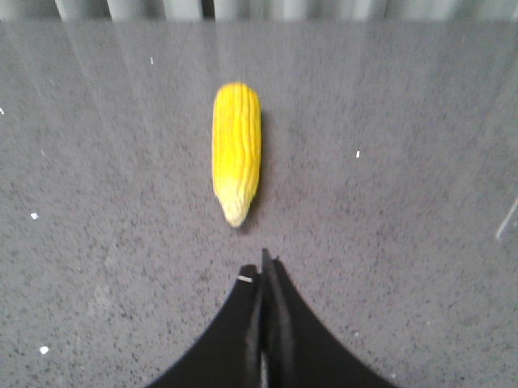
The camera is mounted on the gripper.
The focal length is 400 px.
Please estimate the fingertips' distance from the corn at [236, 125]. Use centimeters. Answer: The fingertips are 28.4 cm from the corn at [236, 125].
